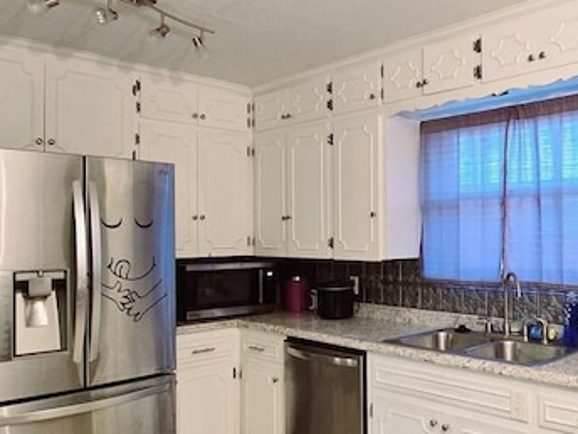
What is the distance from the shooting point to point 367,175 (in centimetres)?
323

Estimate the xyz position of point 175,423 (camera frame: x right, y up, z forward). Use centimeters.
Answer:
(-61, -114, 312)

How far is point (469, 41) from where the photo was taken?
267 cm

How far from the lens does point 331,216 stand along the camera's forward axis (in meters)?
3.46

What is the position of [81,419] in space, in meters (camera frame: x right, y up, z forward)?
(-0.96, -0.96, 2.74)

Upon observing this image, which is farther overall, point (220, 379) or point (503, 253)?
point (220, 379)

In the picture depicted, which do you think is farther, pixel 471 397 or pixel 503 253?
pixel 503 253

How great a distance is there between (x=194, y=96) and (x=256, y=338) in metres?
1.65

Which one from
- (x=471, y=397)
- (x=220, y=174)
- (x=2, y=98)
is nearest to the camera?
(x=471, y=397)

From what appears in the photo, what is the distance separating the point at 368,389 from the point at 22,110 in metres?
2.37

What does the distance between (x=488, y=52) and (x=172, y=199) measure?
1.77 meters

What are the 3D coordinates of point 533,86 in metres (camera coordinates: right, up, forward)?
(1.08, 0.58, 2.40)

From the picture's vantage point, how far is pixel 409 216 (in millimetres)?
3258

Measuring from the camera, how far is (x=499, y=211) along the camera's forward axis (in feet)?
9.42

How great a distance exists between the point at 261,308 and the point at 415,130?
1528 mm

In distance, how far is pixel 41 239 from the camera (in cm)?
270

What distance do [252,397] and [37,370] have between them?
4.17ft

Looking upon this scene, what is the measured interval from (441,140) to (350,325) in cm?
120

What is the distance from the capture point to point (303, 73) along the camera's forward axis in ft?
12.1

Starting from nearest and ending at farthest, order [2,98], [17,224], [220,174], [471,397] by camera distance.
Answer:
1. [471,397]
2. [17,224]
3. [2,98]
4. [220,174]

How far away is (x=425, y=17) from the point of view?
2.69m

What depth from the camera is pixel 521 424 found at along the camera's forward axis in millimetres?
2021

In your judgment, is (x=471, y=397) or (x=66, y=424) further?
(x=66, y=424)
